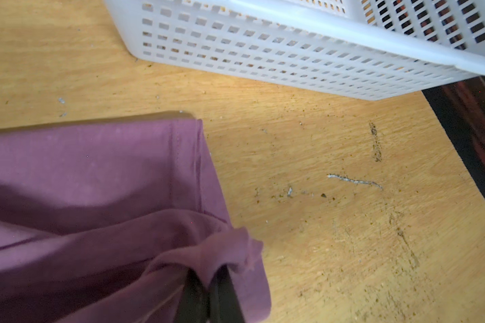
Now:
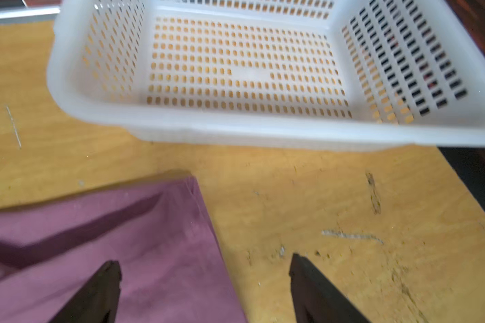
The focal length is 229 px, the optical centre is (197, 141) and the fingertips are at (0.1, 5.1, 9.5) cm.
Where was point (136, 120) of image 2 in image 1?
out of view
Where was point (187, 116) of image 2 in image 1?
out of view
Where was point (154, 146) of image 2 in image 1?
[152, 69]
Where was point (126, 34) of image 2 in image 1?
out of view
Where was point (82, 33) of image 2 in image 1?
out of view
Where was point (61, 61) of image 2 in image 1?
out of view
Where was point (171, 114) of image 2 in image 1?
out of view
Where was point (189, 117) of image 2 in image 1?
out of view
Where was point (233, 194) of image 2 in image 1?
[241, 130]
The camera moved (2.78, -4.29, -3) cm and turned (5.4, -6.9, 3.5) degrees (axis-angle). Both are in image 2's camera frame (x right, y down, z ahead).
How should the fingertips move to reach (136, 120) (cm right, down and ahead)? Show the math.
Same point in image 1: out of view, so can't triangulate
Estimated depth ≈ 13.7 cm
Right of the camera = (x - centre x) × depth / focal length = (136 - 197) × 13.7 / 229 = -3.6 cm
Down from the camera = (y - centre y) × depth / focal length = (120 - 141) × 13.7 / 229 = -1.3 cm
Offset = (right, down, depth) - fingertips = (-3.6, -1.3, 13.7) - (0.1, 5.1, 9.5) = (-3.7, -6.4, 4.2) cm
Is that point where the fingertips would close? no
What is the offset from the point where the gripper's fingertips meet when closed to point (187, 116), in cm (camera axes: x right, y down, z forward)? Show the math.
Same point in image 1: out of view, so can't triangulate
Estimated depth ≈ 14.1 cm
Right of the camera = (x - centre x) × depth / focal length = (187 - 197) × 14.1 / 229 = -0.6 cm
Down from the camera = (y - centre y) × depth / focal length = (116 - 141) × 14.1 / 229 = -1.5 cm
Offset = (right, down, depth) - fingertips = (-0.6, -1.5, 14.1) - (0.1, 5.1, 9.5) = (-0.7, -6.6, 4.6) cm
Is that point where the fingertips would close? no
